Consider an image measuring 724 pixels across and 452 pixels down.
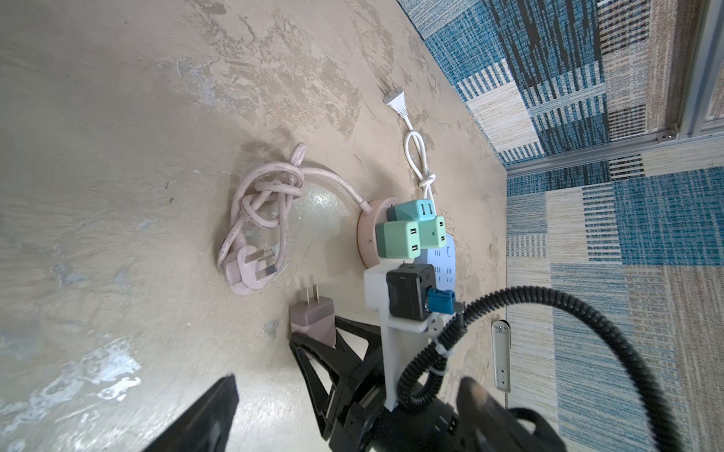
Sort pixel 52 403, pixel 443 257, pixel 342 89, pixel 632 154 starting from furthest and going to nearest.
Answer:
1. pixel 632 154
2. pixel 443 257
3. pixel 342 89
4. pixel 52 403

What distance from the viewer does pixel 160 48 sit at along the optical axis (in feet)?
0.654

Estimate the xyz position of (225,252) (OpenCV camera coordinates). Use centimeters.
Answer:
(-9.7, 2.5, 20.3)

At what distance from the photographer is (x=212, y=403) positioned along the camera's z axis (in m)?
0.074

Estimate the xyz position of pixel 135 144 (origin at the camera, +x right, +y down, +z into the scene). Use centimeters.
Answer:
(-15.4, -5.1, 18.4)

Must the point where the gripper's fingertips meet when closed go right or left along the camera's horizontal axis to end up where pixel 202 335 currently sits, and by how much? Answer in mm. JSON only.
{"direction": "left", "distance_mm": 115}

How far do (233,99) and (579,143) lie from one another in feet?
3.023

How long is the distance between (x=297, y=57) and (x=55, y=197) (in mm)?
243

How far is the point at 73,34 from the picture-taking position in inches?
6.55

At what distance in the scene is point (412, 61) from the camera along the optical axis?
0.473m

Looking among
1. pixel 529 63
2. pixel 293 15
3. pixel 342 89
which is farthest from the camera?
pixel 529 63

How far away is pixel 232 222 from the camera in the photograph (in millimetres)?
216

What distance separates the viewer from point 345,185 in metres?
0.305

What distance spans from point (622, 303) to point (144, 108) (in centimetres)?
95.3

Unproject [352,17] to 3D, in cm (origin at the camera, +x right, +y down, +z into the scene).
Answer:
(0.7, -27.0, 36.3)

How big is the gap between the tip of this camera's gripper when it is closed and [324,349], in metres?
0.131

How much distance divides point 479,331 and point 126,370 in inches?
25.10

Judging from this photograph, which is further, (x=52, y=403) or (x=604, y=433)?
(x=604, y=433)

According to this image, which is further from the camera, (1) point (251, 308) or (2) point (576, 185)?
(2) point (576, 185)

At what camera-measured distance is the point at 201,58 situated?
21.9 centimetres

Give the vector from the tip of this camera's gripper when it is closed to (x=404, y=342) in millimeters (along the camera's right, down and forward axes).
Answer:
(40, 30, 82)

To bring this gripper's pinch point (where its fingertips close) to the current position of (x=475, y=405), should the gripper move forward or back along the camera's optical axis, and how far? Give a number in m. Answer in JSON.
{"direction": "back", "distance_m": 0.017}

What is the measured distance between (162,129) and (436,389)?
0.265m

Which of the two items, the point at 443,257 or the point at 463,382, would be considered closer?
the point at 463,382

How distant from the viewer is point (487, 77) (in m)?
0.594

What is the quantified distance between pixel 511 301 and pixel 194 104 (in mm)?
265

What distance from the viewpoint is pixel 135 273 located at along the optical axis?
7.01 inches
